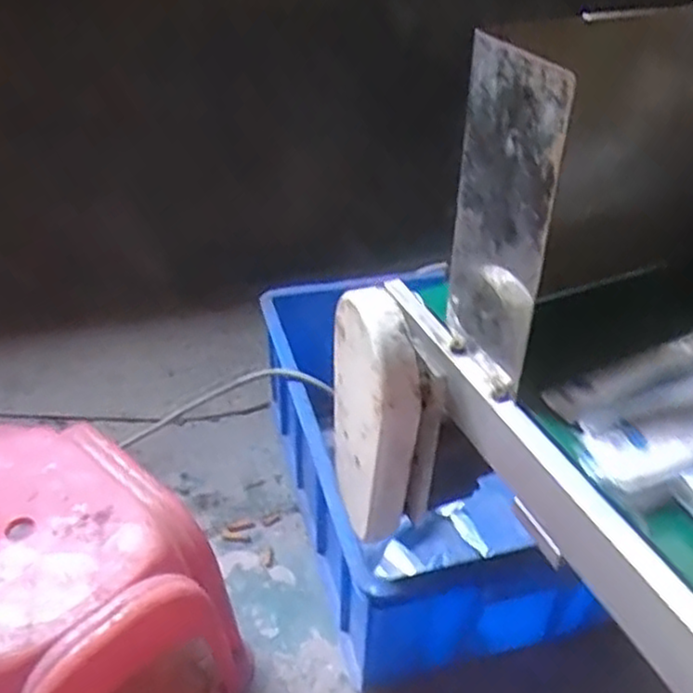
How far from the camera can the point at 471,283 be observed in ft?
1.599

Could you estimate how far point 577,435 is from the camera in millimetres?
425

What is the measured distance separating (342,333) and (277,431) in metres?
0.534

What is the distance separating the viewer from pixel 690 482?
397 millimetres

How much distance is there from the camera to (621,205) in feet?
1.807

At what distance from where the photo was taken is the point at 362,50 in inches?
45.16

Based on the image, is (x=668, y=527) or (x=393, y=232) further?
(x=393, y=232)

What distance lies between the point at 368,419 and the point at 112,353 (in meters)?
0.776

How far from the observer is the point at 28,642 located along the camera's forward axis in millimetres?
594

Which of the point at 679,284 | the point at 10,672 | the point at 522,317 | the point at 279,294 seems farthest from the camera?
the point at 279,294

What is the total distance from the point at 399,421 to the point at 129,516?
325 mm

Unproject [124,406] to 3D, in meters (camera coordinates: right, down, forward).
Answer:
(-0.361, 0.097, 1.163)

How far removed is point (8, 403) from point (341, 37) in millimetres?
774

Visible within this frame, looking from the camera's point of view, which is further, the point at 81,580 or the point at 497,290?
the point at 81,580

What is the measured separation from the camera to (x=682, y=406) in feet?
1.476

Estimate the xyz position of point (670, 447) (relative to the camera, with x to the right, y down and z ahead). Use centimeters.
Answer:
(19.0, 5.9, 42.0)

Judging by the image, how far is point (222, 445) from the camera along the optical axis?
3.520ft

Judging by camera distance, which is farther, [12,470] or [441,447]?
[12,470]

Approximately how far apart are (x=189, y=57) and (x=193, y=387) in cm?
54.5

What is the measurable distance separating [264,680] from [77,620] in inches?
11.01

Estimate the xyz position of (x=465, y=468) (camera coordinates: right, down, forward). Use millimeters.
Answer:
(102, 105, 614)

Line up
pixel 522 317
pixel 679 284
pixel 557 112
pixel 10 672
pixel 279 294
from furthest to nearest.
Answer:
pixel 279 294 → pixel 679 284 → pixel 10 672 → pixel 522 317 → pixel 557 112

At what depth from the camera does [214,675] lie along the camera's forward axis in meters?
0.808
